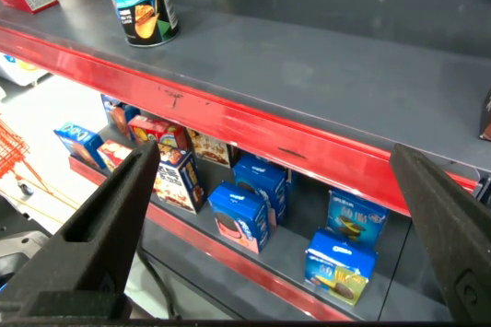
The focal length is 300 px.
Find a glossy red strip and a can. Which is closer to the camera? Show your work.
Glossy red strip: at (216, 250), depth ≈ 63.0 cm
Can: at (147, 17), depth ≈ 33.2 cm
Comparison: 33.2 < 63.0
Closer: can
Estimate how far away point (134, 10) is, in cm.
32.3
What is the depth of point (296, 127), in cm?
24.9
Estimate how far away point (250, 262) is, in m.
0.583
